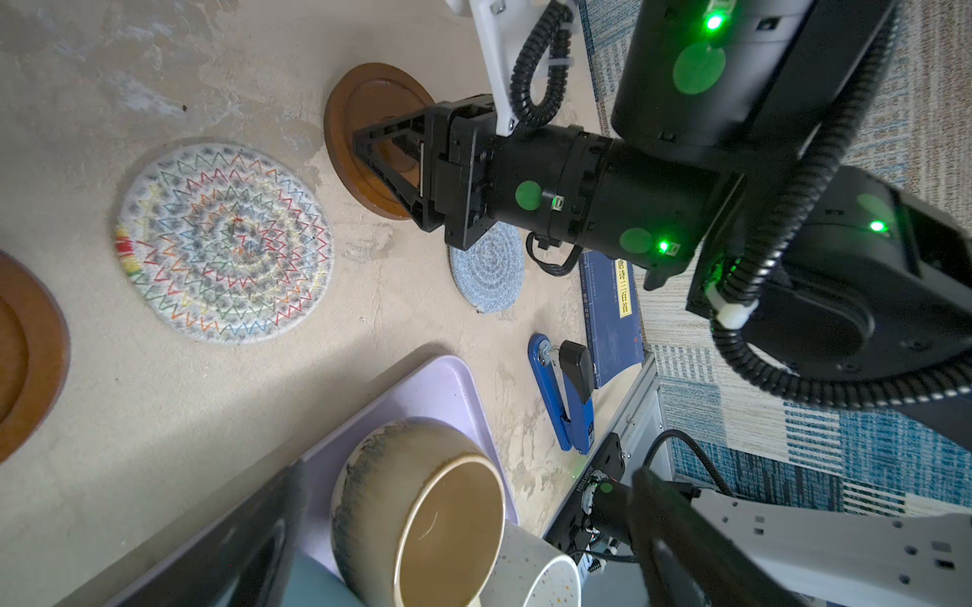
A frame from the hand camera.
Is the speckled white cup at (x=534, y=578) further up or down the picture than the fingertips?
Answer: Down.
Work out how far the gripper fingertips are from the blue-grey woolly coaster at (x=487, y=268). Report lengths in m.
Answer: Approx. 0.247 m.
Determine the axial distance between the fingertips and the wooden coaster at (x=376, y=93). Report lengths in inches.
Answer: Approx. 8.8 in.
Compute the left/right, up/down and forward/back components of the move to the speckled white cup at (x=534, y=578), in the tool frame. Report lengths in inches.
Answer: Right 1.7 in, down 6.8 in and forward 2.4 in.
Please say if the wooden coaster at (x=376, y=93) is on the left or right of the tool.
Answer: Left.
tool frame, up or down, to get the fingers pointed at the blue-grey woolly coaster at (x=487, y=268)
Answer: Down.
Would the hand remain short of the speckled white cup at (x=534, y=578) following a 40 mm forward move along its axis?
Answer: Yes.
